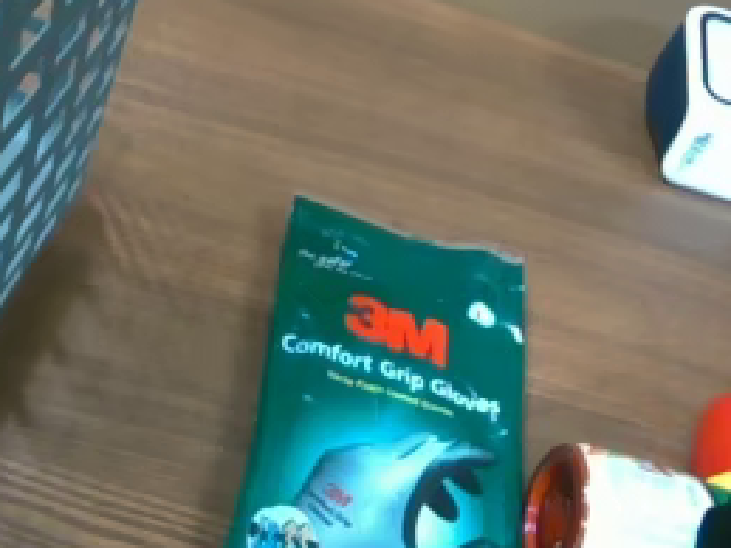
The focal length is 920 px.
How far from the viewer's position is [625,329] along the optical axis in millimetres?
558

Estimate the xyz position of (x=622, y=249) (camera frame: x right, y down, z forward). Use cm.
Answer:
(16.3, -1.7, 60.6)

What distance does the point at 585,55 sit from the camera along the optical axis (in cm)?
76.3

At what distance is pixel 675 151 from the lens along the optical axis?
657 millimetres

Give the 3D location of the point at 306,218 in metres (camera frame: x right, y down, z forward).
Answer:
(-0.034, -0.031, 0.503)

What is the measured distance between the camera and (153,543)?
0.375m

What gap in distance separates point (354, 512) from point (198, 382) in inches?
3.75

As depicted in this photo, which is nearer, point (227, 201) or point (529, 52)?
point (227, 201)

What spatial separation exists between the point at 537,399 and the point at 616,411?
1.87 inches

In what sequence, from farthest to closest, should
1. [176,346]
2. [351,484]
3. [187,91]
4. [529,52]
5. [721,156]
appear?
[529,52] → [721,156] → [187,91] → [176,346] → [351,484]

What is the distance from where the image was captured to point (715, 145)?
0.649 meters

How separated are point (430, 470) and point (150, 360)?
138mm

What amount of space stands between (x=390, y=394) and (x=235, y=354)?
78 millimetres

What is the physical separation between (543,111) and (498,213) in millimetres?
133

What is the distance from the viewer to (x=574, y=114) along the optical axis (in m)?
0.694

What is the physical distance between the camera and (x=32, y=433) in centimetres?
38.6

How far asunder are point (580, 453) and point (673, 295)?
221 millimetres

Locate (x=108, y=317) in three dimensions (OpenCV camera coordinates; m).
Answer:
(-0.125, 0.021, 0.437)

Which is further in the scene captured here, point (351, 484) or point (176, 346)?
point (176, 346)

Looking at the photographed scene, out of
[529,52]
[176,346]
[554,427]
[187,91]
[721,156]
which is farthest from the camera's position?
[529,52]

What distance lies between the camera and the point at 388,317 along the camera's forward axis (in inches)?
18.64

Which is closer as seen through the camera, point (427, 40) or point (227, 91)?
point (227, 91)

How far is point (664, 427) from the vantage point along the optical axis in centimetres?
51.5
